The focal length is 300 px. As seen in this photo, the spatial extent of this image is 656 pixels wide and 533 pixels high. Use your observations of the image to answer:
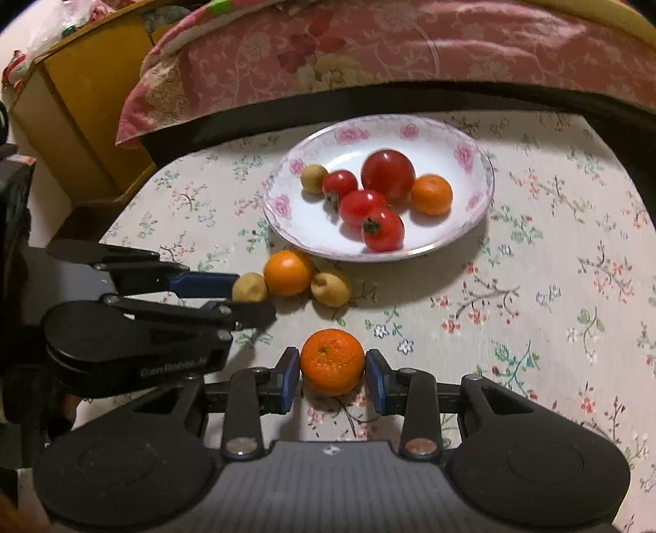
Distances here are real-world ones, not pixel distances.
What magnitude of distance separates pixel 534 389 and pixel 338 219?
187 millimetres

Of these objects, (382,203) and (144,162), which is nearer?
(382,203)

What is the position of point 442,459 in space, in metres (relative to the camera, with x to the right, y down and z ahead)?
(0.022, 0.035, 0.051)

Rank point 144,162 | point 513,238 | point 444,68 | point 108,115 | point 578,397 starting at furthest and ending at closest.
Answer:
point 144,162 → point 108,115 → point 444,68 → point 513,238 → point 578,397

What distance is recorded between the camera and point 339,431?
0.518ft

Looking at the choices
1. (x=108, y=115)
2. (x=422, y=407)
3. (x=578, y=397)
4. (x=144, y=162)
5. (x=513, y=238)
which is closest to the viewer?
(x=422, y=407)

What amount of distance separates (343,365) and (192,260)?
18.9 cm

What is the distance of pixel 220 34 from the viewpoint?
0.272 m

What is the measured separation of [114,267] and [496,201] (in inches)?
11.05

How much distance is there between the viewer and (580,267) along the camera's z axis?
0.169m

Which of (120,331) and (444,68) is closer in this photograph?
(120,331)

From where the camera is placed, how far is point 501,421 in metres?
0.059

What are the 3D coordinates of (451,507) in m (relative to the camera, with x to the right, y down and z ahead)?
(0.019, 0.036, 0.037)

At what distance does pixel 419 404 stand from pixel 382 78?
1.019 feet

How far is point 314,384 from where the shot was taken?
145 millimetres

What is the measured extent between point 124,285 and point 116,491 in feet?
0.512

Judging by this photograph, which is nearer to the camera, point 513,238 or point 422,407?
point 422,407

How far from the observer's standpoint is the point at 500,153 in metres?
0.251

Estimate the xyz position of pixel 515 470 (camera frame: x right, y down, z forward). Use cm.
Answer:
(3.4, 3.4, 4.1)

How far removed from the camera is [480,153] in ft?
0.687

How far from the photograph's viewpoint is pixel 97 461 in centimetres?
3.8

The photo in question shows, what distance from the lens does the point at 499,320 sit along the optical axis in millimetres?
169

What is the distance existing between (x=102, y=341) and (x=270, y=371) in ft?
0.228
